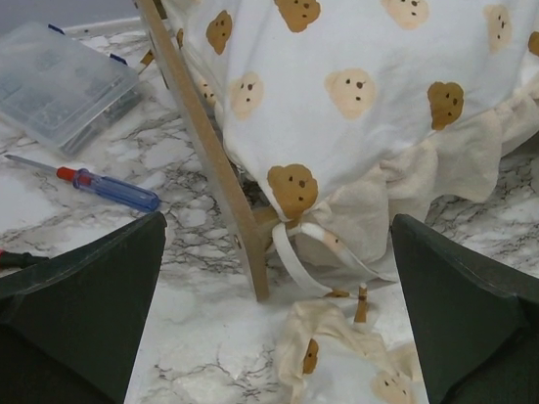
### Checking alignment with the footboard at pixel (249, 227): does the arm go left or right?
left

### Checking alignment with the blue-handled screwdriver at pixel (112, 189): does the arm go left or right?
left

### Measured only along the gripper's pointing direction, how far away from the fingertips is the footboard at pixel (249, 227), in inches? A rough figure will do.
about 2 inches

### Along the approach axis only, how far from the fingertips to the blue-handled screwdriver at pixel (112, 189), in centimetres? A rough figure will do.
about 17 centimetres

